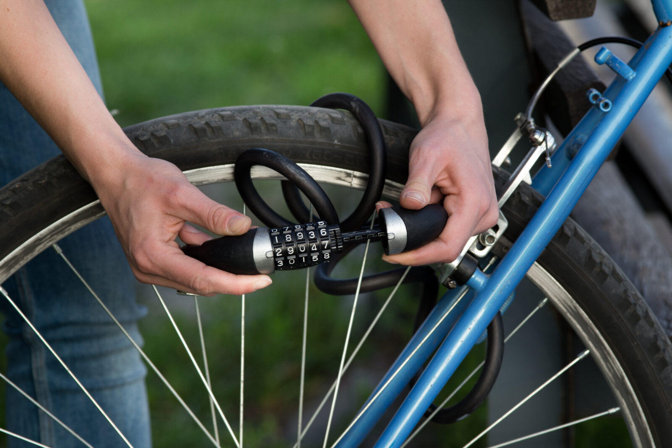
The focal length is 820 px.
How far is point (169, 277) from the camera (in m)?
0.696
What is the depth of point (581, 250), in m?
0.850
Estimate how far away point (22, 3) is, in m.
0.713
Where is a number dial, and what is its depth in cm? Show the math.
Pixel: (304, 244)
Endpoints: (273, 250), (341, 238)
Span in pixels = sqrt((341 - 273)^2 + (250 - 238)^2) = 69 px
Physical span ≈ 6.0 cm
Depth = focal length * physical span / span in pixels = 820 * 6.0 / 69 = 71.3 cm
